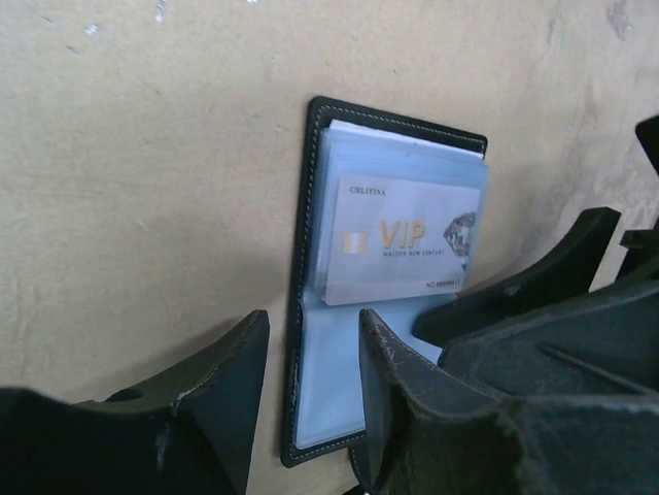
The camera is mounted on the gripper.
<question>Based on the photo, is the pale vip card narrow enough to grip with fingers that open to 90 millimeters?</question>
<answer>Yes.</answer>
<question>Compared to the card holder at (323,423), which way vertically is the pale vip card in the image, down or up?</question>
<answer>up</answer>
